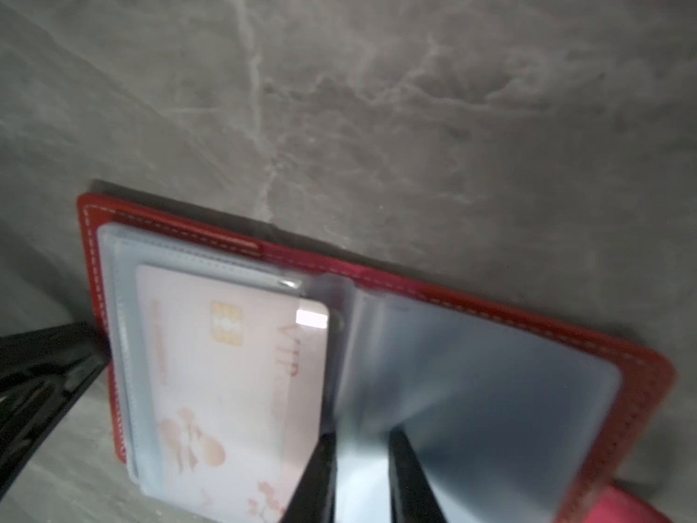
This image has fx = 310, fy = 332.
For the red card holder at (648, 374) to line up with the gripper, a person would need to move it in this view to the left.
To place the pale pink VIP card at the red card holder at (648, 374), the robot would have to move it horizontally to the right in the image.
